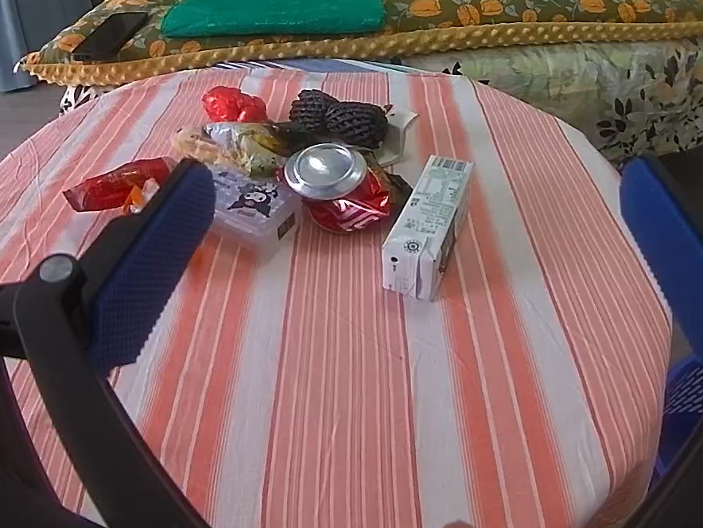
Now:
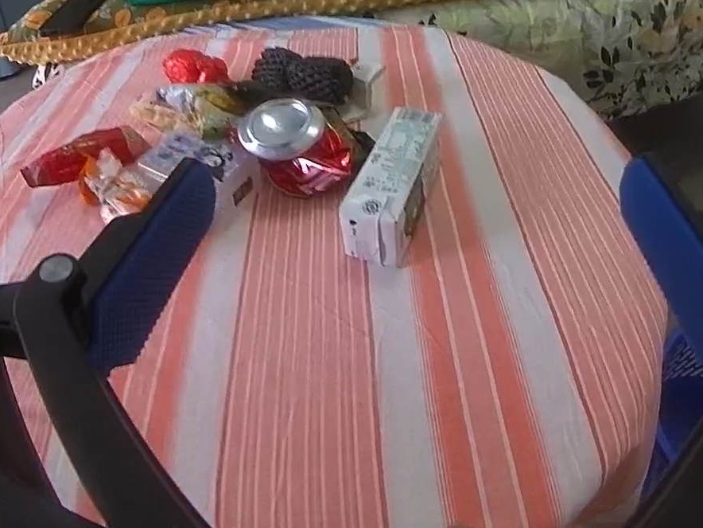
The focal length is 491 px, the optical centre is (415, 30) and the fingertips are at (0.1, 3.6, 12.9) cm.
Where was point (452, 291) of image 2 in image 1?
[480, 323]
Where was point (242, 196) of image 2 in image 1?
[286, 230]
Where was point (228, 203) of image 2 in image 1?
[272, 236]
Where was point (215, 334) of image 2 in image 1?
[262, 355]
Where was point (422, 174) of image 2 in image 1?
[455, 217]
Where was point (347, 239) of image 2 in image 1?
[386, 274]
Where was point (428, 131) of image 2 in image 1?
[461, 178]
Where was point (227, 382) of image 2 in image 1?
[274, 400]
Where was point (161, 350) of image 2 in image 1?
[209, 368]
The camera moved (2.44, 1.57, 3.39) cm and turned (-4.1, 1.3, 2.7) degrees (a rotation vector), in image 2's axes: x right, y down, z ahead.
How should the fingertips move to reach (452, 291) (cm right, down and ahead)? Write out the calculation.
Match in image 1: (480, 323)
Lens distortion: too large to triangulate
Depth ≈ 28.0 cm
Right of the camera ≈ 2.3 cm
Down from the camera ≈ 16.6 cm
Offset = (right, down, depth) − fingertips = (2.3, 16.6, 28.0) − (0.1, 3.6, 12.9) = (2.2, 13.0, 15.1) cm
Would the fingertips close on that exact spot? no
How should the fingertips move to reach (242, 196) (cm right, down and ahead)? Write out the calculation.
Match in image 1: (286, 230)
Lens distortion: too large to triangulate
Depth ≈ 33.8 cm
Right of the camera ≈ -13.0 cm
Down from the camera ≈ 12.5 cm
Offset = (right, down, depth) − fingertips = (-13.0, 12.5, 33.8) − (0.1, 3.6, 12.9) = (-13.1, 8.9, 20.9) cm
Would the fingertips close on that exact spot? no
